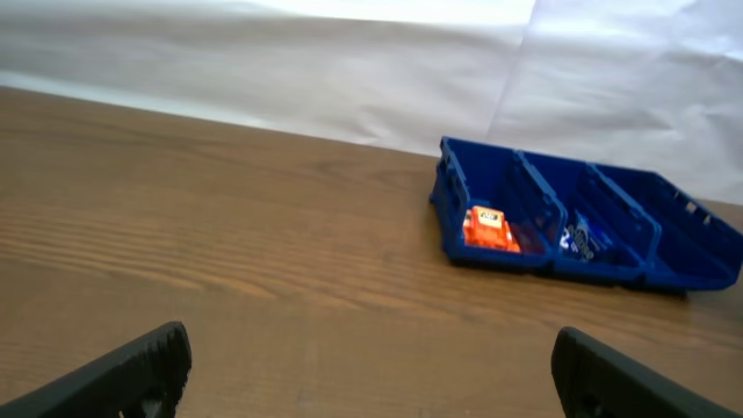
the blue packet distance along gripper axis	29 centimetres
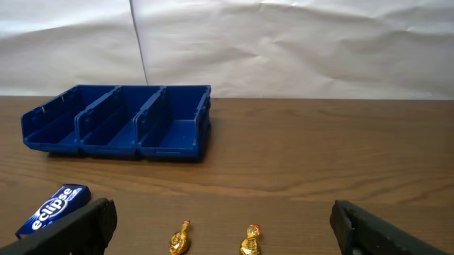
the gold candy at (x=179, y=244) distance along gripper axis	9 centimetres
